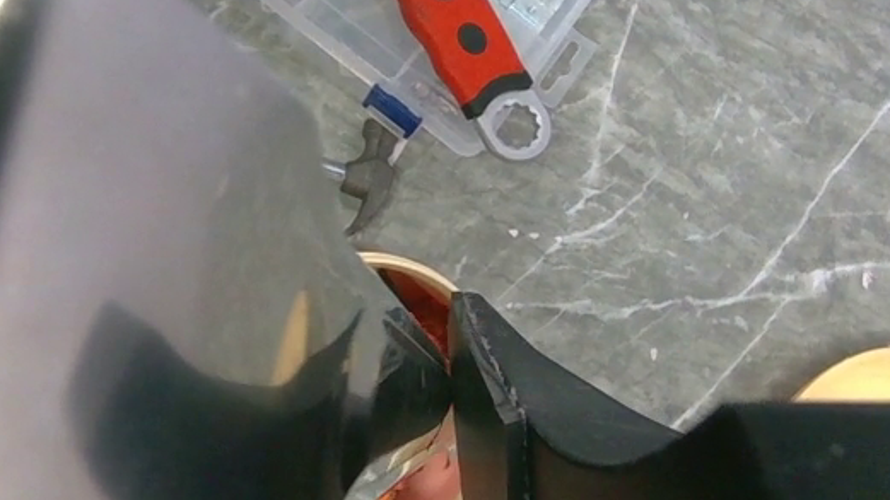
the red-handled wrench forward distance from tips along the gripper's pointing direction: 18.4 cm
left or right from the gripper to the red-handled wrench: right
